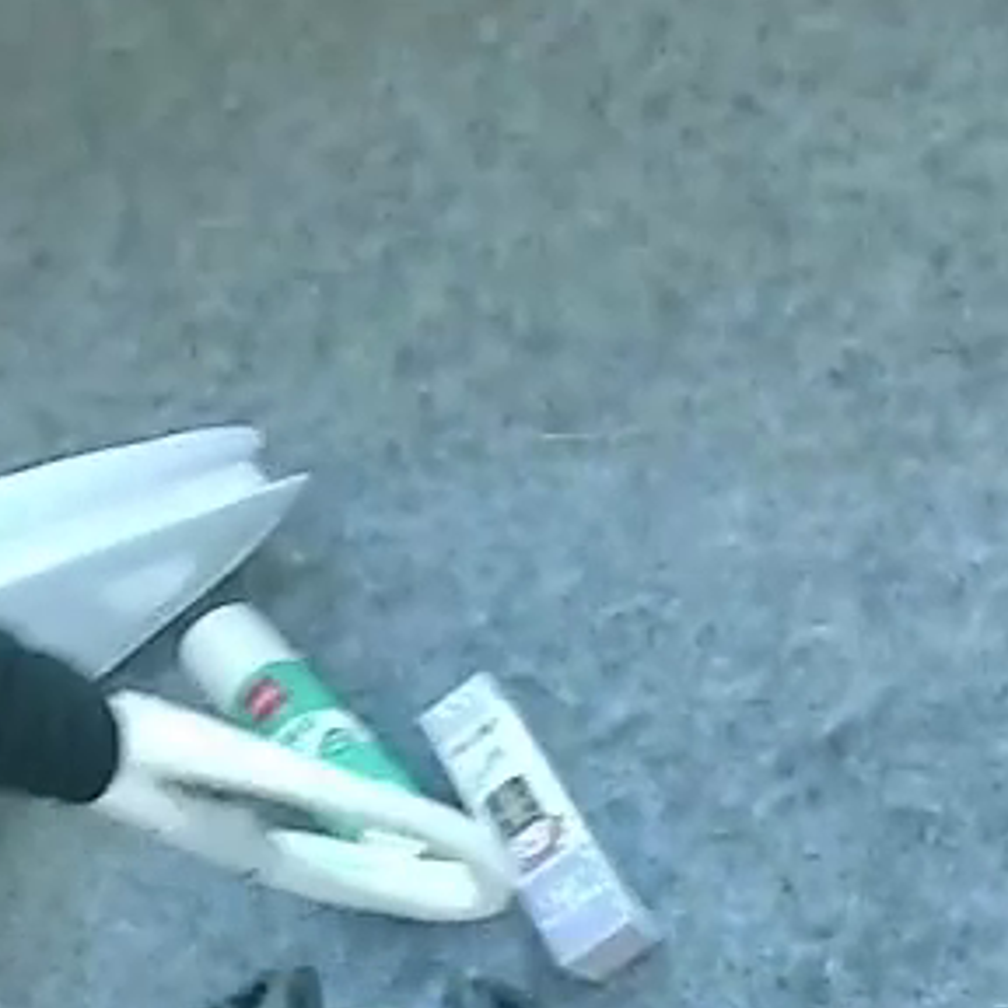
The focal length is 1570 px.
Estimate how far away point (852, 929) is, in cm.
26.3
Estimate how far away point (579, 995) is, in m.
0.28
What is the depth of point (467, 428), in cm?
34.2
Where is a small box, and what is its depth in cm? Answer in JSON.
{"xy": [596, 925], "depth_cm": 27.1}
